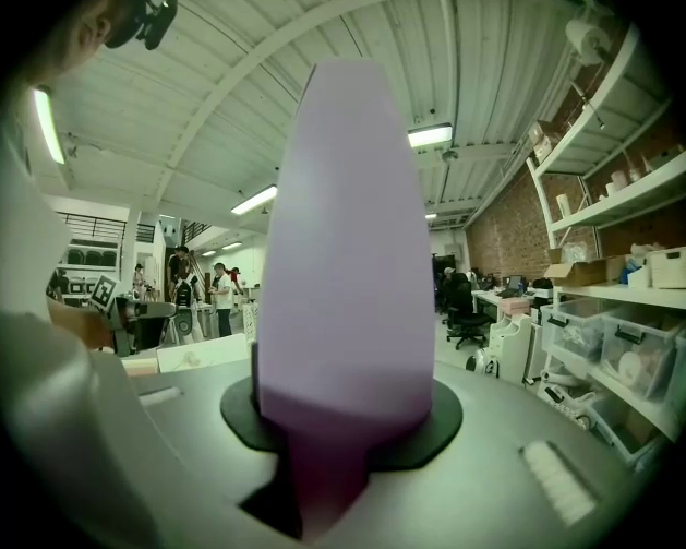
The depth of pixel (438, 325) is 3.33 m.
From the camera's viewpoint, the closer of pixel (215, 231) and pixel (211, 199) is pixel (211, 199).
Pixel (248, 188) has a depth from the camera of 2.56 m.
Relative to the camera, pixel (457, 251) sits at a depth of 4.58 m.
